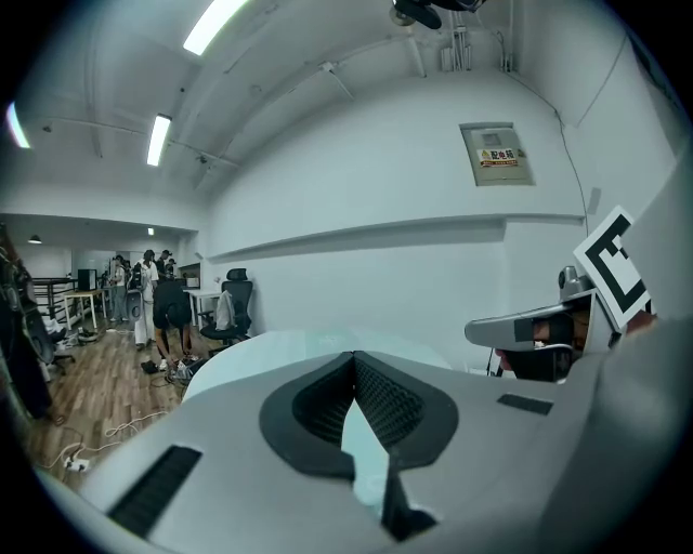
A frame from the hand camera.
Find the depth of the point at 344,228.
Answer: 1.30 m.
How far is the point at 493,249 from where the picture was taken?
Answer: 0.92 m.
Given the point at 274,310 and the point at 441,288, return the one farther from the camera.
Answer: The point at 274,310.
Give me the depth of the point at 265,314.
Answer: 2.03 m.
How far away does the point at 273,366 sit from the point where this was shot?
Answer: 0.55 m.
